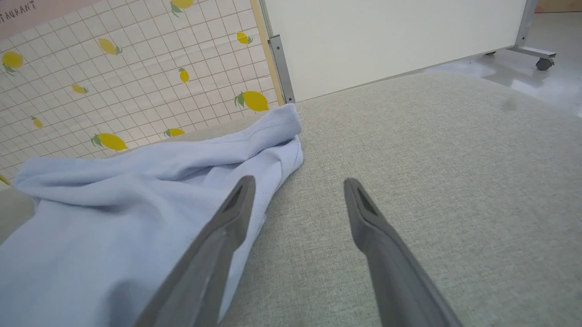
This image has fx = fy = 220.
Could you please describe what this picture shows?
A gripper's two dark fingers reach over a grey surface with a crumpled light blue cloth on the left, and a lemon-patterned grid panel and a plain white board stand behind.
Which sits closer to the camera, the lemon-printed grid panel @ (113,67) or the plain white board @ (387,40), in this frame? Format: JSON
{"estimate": "lemon-printed grid panel"}
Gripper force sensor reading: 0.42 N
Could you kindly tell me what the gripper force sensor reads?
The gripper force sensor reads 0.42 N.
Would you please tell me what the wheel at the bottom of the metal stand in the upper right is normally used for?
It is normally used to let the stand roll across the floor.
